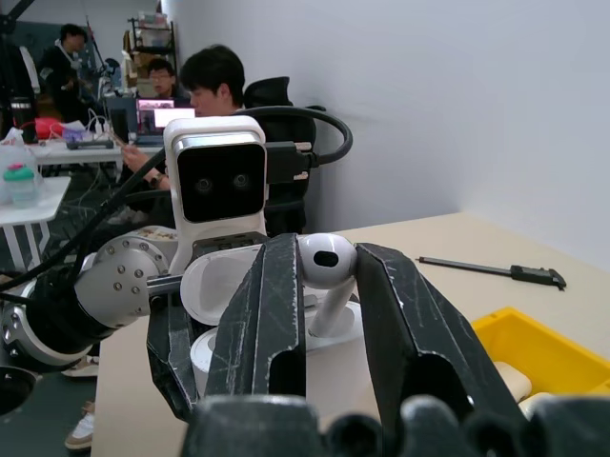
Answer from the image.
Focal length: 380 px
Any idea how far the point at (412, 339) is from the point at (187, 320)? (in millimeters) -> Roughly 108mm
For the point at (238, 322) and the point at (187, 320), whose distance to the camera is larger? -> The point at (187, 320)
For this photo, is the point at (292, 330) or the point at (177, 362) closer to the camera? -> The point at (292, 330)
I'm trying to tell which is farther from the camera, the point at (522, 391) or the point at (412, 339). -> The point at (522, 391)
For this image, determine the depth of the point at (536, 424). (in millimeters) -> Roughly 47mm
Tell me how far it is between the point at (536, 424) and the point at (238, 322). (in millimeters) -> Roughly 44mm
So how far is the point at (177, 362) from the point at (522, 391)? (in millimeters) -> Roughly 372mm
